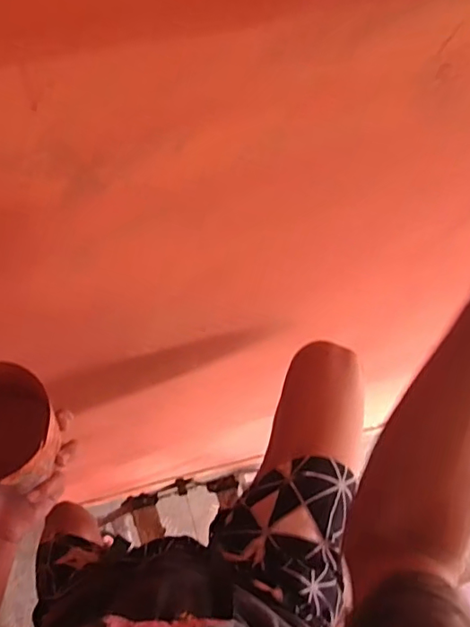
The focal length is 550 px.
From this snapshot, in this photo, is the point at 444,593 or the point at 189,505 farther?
the point at 189,505

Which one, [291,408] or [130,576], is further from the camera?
[291,408]

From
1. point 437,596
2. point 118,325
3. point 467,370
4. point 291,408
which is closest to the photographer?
point 437,596

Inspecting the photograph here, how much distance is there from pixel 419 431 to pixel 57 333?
430 millimetres

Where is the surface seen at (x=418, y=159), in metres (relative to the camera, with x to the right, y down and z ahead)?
(0.162, -0.133, 0.526)

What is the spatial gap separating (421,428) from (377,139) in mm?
236

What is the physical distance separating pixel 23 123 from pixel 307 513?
48.9 cm

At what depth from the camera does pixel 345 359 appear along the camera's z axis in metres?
0.736

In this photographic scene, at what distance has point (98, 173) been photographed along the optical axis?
1.342 feet

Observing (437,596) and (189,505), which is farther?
(189,505)

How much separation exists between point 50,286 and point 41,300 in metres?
0.035

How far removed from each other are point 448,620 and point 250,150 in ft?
1.138

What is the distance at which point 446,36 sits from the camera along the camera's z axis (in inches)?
15.48

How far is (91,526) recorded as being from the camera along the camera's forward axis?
891 mm

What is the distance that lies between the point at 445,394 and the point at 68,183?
0.297 m

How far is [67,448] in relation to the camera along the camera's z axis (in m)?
0.482

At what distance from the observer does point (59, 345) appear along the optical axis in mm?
662

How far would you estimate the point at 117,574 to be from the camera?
0.606 m

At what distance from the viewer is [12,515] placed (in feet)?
1.568

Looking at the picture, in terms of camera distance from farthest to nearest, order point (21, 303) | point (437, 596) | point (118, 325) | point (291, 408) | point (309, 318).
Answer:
1. point (309, 318)
2. point (291, 408)
3. point (118, 325)
4. point (21, 303)
5. point (437, 596)

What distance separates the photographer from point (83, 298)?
23.03 inches

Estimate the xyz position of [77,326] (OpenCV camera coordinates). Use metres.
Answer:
(-0.184, 0.017, 0.637)

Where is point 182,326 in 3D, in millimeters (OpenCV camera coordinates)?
(-70, 20, 721)
